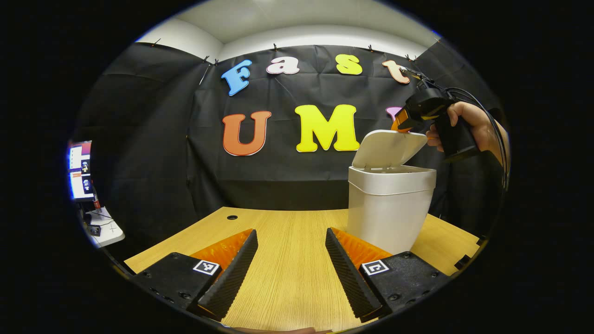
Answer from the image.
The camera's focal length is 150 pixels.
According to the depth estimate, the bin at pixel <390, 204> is 0.232 m from the camera.
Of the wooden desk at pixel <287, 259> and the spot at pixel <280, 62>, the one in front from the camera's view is the wooden desk at pixel <287, 259>.
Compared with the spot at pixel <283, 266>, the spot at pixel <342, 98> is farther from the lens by 0.403 m.
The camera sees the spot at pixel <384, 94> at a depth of 0.661 m.
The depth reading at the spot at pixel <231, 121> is 0.749 m.
